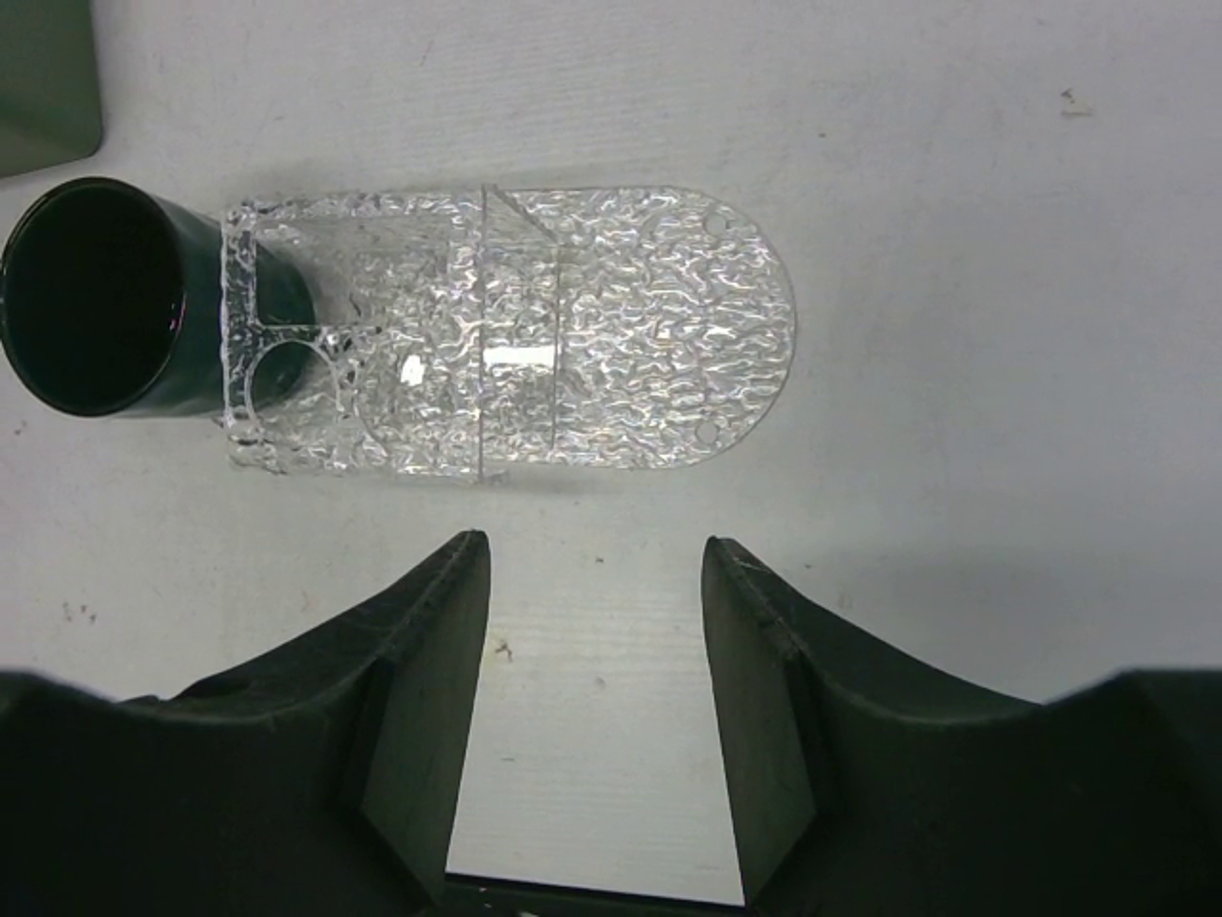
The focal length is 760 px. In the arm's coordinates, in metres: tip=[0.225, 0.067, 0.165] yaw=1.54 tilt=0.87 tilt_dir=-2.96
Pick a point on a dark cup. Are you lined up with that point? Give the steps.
Dark cup: pixel (107, 268)
Where the gripper would land if lowered straight down: (697, 493)
Error right in the picture ≈ -0.245 m
Error up in the picture ≈ 0.094 m
Picture right, in the arm's axes = (cos(yaw), sin(yaw)) = (cos(1.54), sin(1.54)) = (0.031, 1.000)
Picture up, in the arm's axes = (-sin(yaw), cos(yaw)) = (-1.000, 0.031)
Move = error right × picture right + error up × picture up = -0.245 × (0.031, 1.000) + 0.094 × (-1.000, 0.031) = (-0.102, -0.242) m
New position = tip + move = (0.225, 0.067) + (-0.102, -0.242) = (0.123, -0.175) m
Distance to move = √((-0.102)² + (-0.242)²) = 0.263 m
Lined up (within 0.02 m)? 0.263 ≥ 0.02, so no
